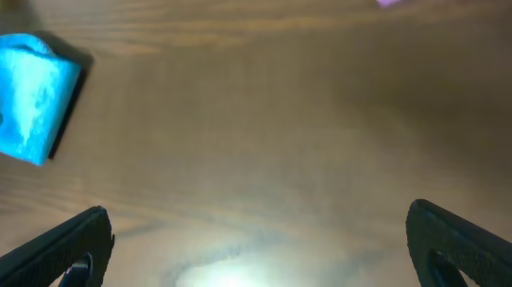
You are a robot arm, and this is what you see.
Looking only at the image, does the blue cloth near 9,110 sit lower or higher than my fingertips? higher
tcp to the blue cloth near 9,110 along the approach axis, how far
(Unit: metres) 0.252 metres
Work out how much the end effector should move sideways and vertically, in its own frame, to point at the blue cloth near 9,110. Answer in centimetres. left: 28.5 centimetres, down: 7.1 centimetres
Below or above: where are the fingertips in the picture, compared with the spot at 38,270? above
